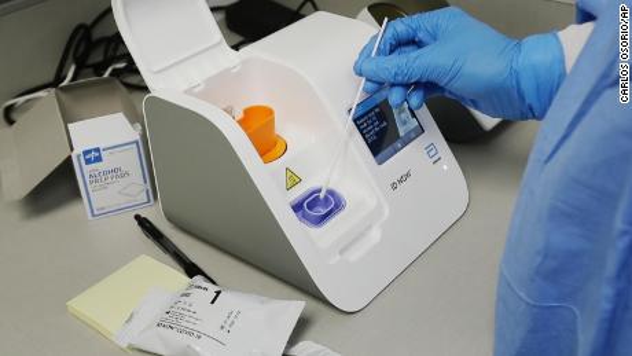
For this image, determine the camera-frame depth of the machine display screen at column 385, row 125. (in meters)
0.891 m

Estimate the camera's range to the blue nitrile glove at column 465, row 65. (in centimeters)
85.1 cm

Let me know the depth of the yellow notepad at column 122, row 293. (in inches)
33.3 in

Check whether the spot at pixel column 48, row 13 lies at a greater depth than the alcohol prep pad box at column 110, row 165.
Yep

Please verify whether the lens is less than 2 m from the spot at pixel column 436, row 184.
Yep

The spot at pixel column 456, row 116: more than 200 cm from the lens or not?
Nope

